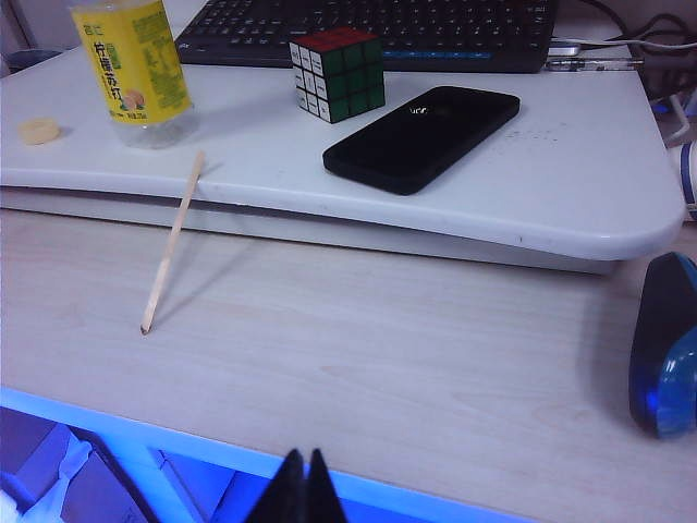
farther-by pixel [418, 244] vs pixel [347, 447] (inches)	3.8
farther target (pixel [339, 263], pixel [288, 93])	pixel [288, 93]
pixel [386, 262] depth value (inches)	14.2
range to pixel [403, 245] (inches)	13.8
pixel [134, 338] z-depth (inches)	12.8
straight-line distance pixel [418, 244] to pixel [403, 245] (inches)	0.5
